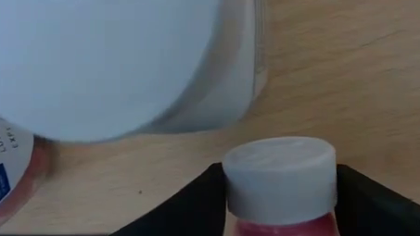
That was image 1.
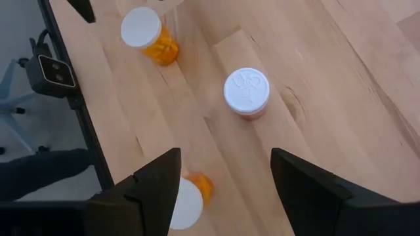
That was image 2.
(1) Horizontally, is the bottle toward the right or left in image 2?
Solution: left
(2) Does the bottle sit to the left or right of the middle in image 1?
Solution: right
